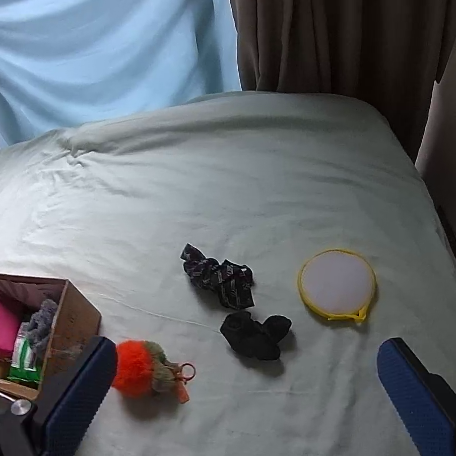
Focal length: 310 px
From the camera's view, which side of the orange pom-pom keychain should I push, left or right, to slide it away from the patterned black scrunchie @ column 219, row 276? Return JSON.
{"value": "right"}
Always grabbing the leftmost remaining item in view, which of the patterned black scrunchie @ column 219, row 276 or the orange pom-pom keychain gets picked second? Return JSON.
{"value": "the patterned black scrunchie"}
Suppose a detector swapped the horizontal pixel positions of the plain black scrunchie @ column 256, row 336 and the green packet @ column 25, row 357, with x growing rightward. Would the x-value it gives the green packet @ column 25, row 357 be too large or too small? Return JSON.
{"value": "too large"}
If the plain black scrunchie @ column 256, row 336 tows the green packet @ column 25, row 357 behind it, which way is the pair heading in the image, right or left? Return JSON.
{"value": "right"}
